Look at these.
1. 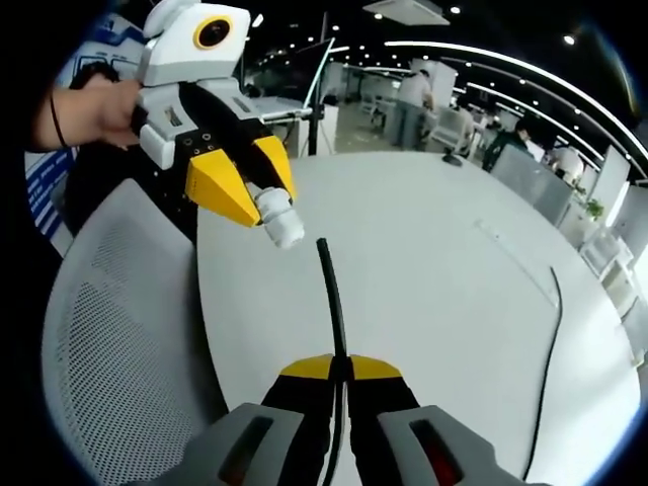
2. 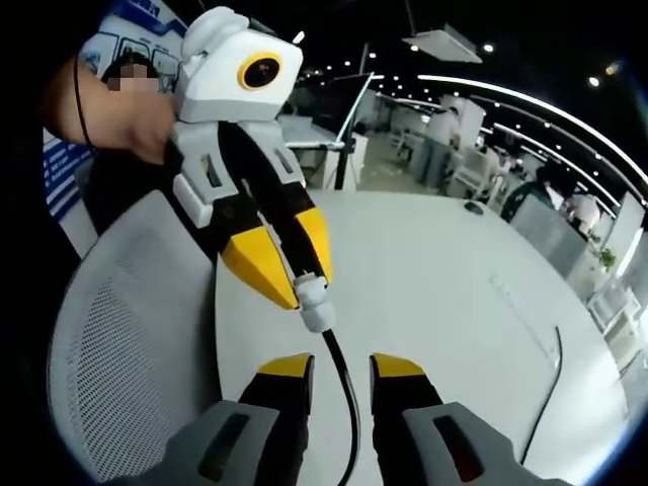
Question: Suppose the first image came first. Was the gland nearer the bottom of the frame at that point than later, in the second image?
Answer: no

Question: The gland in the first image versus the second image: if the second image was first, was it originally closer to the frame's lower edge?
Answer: yes

